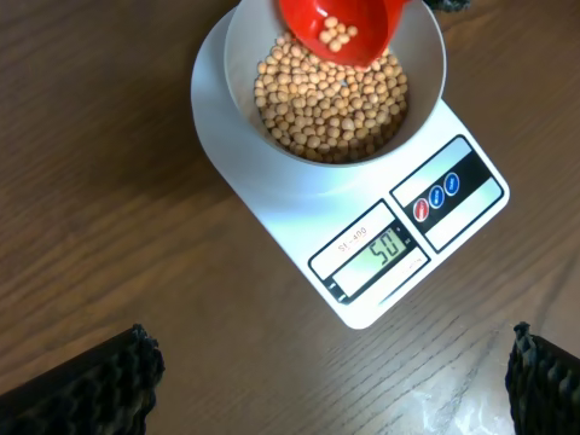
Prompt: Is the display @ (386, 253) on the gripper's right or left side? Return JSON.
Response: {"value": "right"}

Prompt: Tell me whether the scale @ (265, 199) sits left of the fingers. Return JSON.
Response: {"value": true}

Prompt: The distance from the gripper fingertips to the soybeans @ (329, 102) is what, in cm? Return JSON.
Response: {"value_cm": 17.8}

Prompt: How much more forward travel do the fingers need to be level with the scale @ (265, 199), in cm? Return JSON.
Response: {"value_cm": 16.1}

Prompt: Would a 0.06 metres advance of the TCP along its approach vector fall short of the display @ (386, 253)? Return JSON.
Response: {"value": true}

